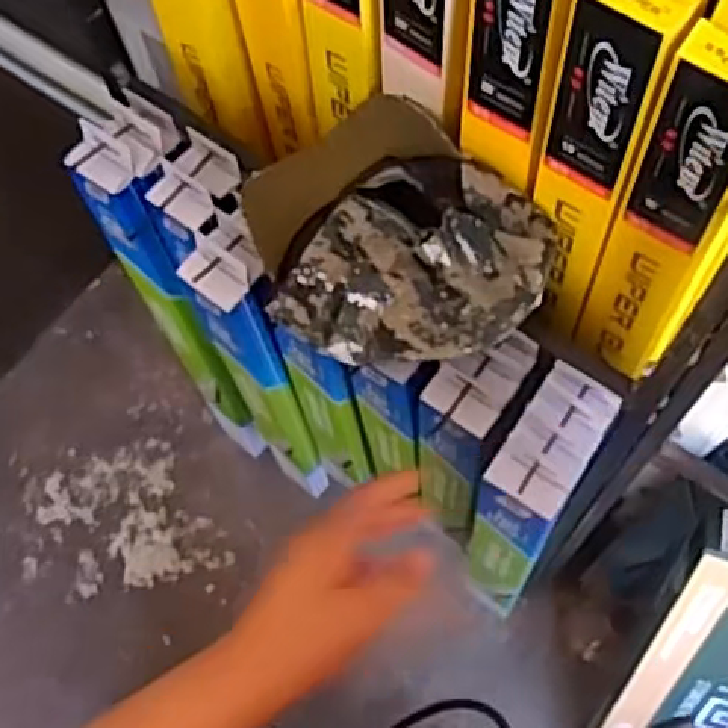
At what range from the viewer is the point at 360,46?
0.68 metres

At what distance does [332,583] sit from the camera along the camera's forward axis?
0.49 meters

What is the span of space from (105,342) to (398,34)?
1.02 metres

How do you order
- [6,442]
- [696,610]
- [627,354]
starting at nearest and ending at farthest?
[627,354], [696,610], [6,442]

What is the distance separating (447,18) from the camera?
587mm

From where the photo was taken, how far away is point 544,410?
2.199 ft

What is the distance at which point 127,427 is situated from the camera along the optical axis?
4.934 feet

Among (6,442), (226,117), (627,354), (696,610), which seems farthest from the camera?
(6,442)

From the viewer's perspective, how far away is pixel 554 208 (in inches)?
24.83

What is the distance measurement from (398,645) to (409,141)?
2.716ft

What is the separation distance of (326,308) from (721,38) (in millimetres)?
305

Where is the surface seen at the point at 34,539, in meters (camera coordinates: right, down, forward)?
(-0.475, 0.250, 1.444)

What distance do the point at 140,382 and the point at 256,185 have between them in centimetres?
86.3

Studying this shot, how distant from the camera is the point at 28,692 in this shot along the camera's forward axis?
1379 mm

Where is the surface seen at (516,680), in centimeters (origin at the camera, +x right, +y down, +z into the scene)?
(21.4, 43.3, 133.8)

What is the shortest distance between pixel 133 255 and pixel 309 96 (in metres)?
0.23

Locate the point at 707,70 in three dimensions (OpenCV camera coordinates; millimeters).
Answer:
(170, -146, 455)

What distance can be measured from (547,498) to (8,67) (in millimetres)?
1642

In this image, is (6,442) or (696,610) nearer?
(696,610)

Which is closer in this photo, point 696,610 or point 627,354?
point 627,354

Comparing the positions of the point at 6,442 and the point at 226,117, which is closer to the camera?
the point at 226,117

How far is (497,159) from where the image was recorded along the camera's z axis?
0.64 meters

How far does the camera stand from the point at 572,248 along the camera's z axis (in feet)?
2.17
